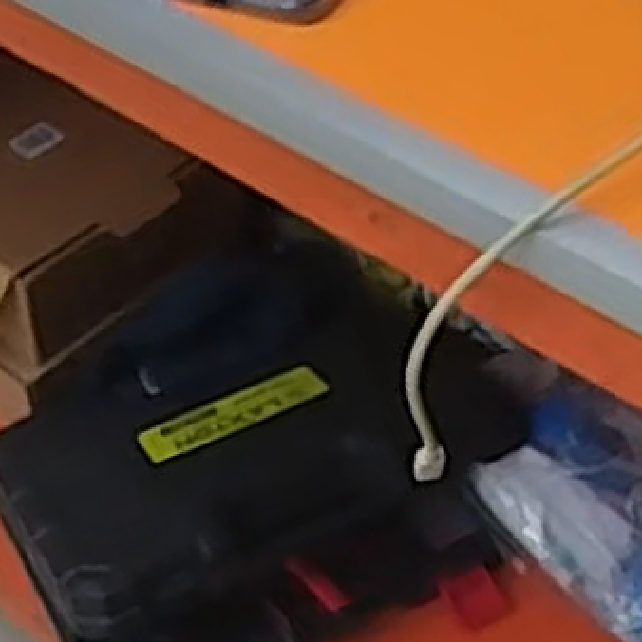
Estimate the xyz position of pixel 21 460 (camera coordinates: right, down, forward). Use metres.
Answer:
(-0.232, 0.108, 1.093)

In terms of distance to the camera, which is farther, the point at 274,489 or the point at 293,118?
the point at 274,489

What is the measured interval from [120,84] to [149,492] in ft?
1.783

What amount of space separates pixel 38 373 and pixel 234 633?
27.5 centimetres

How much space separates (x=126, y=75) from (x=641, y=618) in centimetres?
61.4

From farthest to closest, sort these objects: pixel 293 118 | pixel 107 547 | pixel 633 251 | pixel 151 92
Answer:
pixel 107 547
pixel 151 92
pixel 293 118
pixel 633 251

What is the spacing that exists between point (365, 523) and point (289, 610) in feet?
0.308

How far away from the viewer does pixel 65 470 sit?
107.7 cm

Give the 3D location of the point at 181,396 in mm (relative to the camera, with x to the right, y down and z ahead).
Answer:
(-111, 59, 1118)

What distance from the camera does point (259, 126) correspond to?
51.5cm

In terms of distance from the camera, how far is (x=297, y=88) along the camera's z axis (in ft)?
1.626

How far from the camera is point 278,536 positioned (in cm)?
107.8

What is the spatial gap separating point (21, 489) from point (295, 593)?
222 mm

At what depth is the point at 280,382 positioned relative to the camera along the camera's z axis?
3.682ft

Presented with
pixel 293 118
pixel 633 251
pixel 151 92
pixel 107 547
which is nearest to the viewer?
pixel 633 251

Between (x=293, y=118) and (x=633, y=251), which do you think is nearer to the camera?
(x=633, y=251)

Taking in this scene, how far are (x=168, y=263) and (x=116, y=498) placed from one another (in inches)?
7.86

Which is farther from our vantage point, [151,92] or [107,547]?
[107,547]

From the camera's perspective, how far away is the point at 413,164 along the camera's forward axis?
0.471 metres

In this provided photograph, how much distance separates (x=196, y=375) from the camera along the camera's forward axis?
112.2 cm

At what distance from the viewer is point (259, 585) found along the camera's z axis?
41.69 inches

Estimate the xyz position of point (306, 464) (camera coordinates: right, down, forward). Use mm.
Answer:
(-11, 112, 1104)

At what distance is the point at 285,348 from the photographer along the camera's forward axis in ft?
3.712
